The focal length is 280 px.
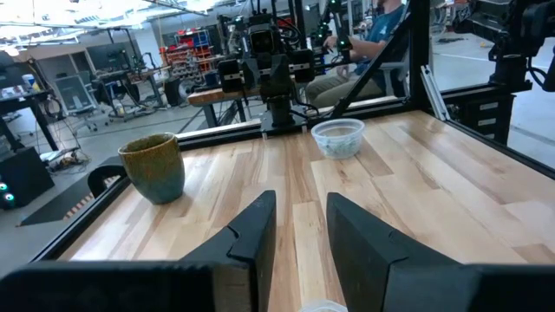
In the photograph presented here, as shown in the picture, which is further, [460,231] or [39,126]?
[39,126]

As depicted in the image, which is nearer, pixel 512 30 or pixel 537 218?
pixel 537 218

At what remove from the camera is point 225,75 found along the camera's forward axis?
0.56 metres

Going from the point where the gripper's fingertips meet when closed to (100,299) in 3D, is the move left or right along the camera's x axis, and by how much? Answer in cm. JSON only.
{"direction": "left", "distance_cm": 3.3}

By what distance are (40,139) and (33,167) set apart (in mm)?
1165

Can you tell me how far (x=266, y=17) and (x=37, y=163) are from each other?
12.156ft

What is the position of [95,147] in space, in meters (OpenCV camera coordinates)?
(-2.647, -0.152, 4.011)

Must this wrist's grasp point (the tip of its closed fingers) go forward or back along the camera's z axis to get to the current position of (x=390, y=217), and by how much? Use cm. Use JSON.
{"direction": "forward", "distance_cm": 26.6}

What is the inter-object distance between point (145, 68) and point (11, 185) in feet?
9.25

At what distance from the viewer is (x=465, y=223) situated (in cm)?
34.1

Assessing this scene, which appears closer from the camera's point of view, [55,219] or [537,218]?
[537,218]

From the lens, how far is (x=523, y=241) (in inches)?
11.83

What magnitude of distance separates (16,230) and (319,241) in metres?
3.20

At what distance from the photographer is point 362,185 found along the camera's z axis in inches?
18.09

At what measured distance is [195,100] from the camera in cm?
170.8

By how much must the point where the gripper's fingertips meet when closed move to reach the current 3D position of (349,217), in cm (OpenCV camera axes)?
(1.0, -0.2, -2.9)

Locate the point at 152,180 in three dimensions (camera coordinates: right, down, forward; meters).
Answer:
(-0.224, 0.039, 0.492)

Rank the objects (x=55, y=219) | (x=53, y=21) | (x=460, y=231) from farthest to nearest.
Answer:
(x=53, y=21)
(x=55, y=219)
(x=460, y=231)

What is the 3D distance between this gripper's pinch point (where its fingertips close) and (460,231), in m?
0.31

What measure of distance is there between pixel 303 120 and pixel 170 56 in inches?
187.09

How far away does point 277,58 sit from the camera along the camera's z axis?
53.4 centimetres

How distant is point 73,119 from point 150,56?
176.4 cm

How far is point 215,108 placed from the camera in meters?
2.10

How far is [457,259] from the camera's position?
0.968 ft

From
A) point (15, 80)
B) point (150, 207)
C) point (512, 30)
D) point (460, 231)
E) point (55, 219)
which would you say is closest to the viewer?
point (460, 231)

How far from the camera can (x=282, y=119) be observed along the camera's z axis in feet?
2.48

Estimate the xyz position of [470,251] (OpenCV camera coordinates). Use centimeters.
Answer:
(20.7, 10.1, 30.2)
